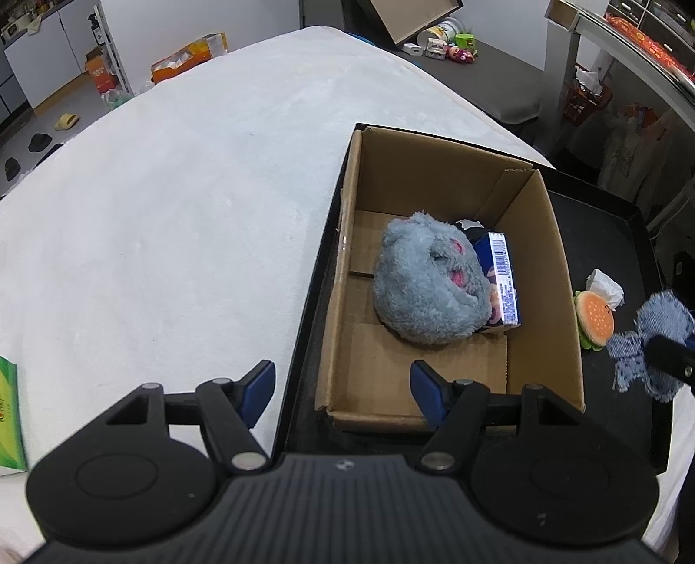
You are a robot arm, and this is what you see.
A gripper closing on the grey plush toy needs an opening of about 3 inches.
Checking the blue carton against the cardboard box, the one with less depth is the cardboard box.
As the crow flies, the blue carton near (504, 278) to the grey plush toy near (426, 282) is 3 inches.
